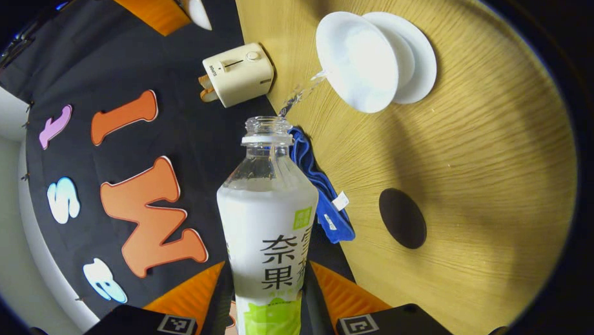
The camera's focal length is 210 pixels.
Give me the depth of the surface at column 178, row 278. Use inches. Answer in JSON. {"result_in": 16.8}
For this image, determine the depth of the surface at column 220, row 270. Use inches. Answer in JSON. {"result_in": 4.4}
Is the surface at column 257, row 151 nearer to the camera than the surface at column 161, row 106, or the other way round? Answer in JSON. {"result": "surface at column 257, row 151"}
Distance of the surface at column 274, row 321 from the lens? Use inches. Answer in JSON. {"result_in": 3.9}
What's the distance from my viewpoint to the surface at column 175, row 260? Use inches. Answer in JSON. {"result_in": 17.2}
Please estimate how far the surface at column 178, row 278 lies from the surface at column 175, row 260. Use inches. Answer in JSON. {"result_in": 2.6}
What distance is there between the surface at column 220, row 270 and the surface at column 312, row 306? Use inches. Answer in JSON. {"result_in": 2.5}
